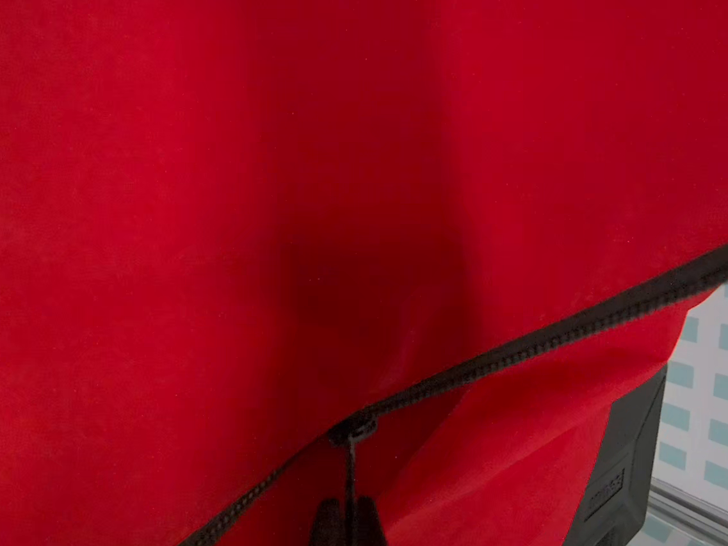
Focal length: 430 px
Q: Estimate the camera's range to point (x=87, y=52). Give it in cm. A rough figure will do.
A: about 9 cm
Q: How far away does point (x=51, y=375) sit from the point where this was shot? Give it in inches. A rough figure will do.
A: about 3 in
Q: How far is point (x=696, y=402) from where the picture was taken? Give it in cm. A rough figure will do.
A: about 54 cm
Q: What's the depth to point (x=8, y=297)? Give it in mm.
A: about 85 mm
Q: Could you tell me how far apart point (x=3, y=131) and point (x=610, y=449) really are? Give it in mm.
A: about 446 mm
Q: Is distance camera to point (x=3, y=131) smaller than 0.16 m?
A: yes
